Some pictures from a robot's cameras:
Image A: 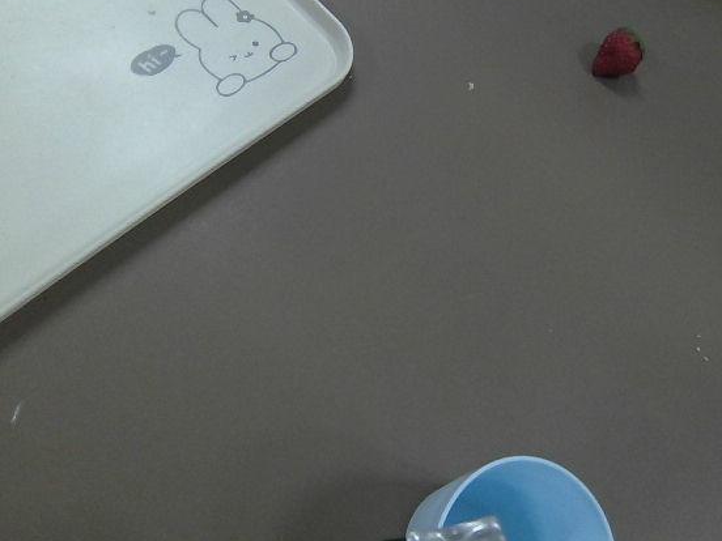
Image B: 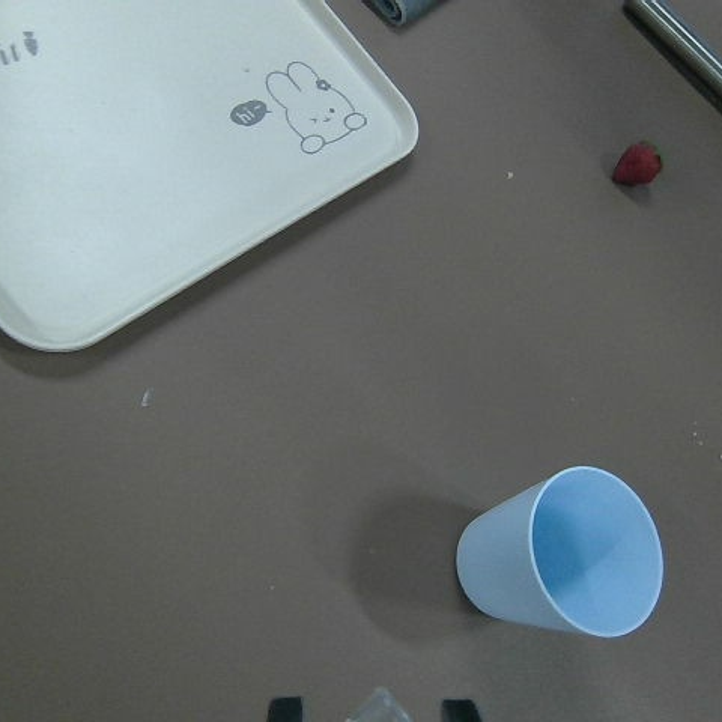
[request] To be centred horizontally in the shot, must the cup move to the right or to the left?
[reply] left
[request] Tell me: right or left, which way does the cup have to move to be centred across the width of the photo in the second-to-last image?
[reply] left
